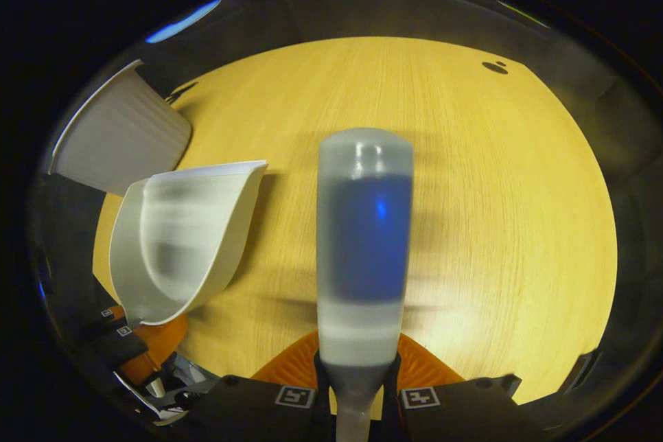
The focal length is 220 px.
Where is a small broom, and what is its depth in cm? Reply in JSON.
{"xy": [364, 228], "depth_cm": 7.4}
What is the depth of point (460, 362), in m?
0.151
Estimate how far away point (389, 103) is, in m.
0.189
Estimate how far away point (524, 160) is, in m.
0.165
